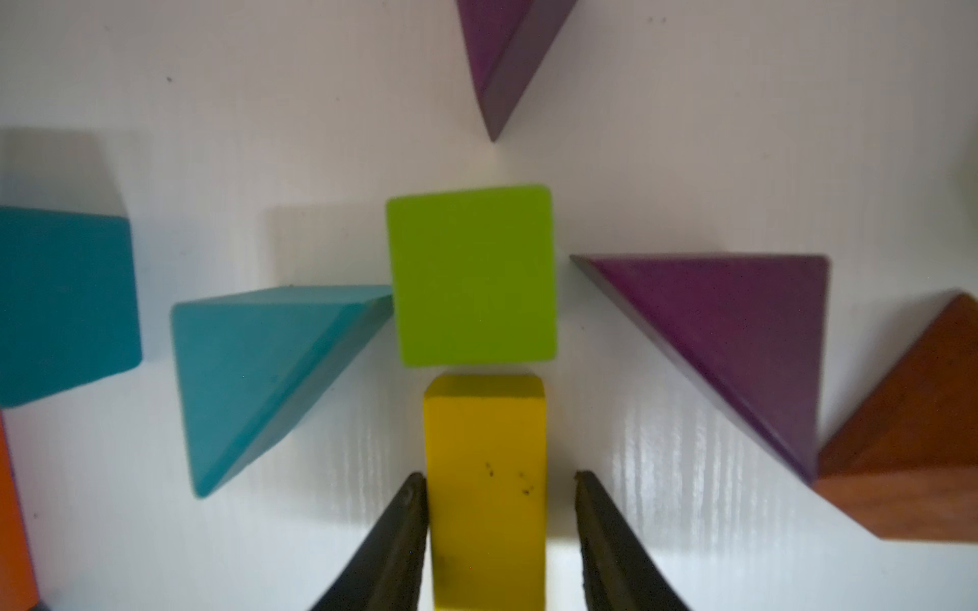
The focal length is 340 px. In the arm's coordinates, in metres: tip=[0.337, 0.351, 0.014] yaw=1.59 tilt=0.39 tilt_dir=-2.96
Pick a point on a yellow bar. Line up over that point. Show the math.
Yellow bar: at (485, 439)
Spot straight below the gripper: (499, 494)
Offset right in the picture ≈ -0.003 m
Offset up in the picture ≈ 0.019 m
Picture right, in the arm's axes = (cos(yaw), sin(yaw)) = (cos(1.59), sin(1.59)) = (-0.019, 1.000)
Picture up, in the arm's axes = (-sin(yaw), cos(yaw)) = (-1.000, -0.019)
Move = offset right × picture right + offset up × picture up = -0.003 × (-0.019, 1.000) + 0.019 × (-1.000, -0.019) = (-0.019, -0.003) m
Target = tip + move = (0.337, 0.351) + (-0.019, -0.003) = (0.318, 0.348) m
Length of the move = √((-0.019)² + (-0.003)²) = 0.019 m
Lined up to begin with (within 0.02 m)? 0.019 < 0.02, so yes
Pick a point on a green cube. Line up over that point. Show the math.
Green cube: at (471, 275)
Spot straight below the gripper: (499, 494)
Offset right in the picture ≈ -0.004 m
Offset up in the picture ≈ 0.057 m
Picture right, in the arm's axes = (cos(yaw), sin(yaw)) = (cos(1.59), sin(1.59)) = (-0.019, 1.000)
Picture up, in the arm's axes = (-sin(yaw), cos(yaw)) = (-1.000, -0.019)
Move = offset right × picture right + offset up × picture up = -0.004 × (-0.019, 1.000) + 0.057 × (-1.000, -0.019) = (-0.057, -0.005) m
Target = tip + move = (0.337, 0.351) + (-0.057, -0.005) = (0.280, 0.346) m
Length of the move = √((-0.057)² + (-0.005)²) = 0.057 m
Lined up to begin with (within 0.02 m)? 0.057 ≥ 0.02, so no
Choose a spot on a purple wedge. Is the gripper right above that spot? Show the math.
Purple wedge: at (714, 338)
Spot straight below the gripper: (499, 494)
Offset right in the picture ≈ 0.043 m
Offset up in the picture ≈ 0.046 m
Picture right, in the arm's axes = (cos(yaw), sin(yaw)) = (cos(1.59), sin(1.59)) = (-0.019, 1.000)
Picture up, in the arm's axes = (-sin(yaw), cos(yaw)) = (-1.000, -0.019)
Move = offset right × picture right + offset up × picture up = 0.043 × (-0.019, 1.000) + 0.046 × (-1.000, -0.019) = (-0.047, 0.042) m
Target = tip + move = (0.337, 0.351) + (-0.047, 0.042) = (0.290, 0.393) m
Length of the move = √((-0.047)² + 0.042²) = 0.063 m
Lined up (within 0.02 m)? 0.063 ≥ 0.02, so no
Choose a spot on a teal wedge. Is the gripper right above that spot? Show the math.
Teal wedge: at (265, 370)
Spot straight below the gripper: (499, 494)
Offset right in the picture ≈ -0.048 m
Offset up in the picture ≈ 0.038 m
Picture right, in the arm's axes = (cos(yaw), sin(yaw)) = (cos(1.59), sin(1.59)) = (-0.019, 1.000)
Picture up, in the arm's axes = (-sin(yaw), cos(yaw)) = (-1.000, -0.019)
Move = offset right × picture right + offset up × picture up = -0.048 × (-0.019, 1.000) + 0.038 × (-1.000, -0.019) = (-0.037, -0.049) m
Target = tip + move = (0.337, 0.351) + (-0.037, -0.049) = (0.300, 0.302) m
Length of the move = √((-0.037)² + (-0.049)²) = 0.061 m
Lined up (within 0.02 m)? 0.061 ≥ 0.02, so no
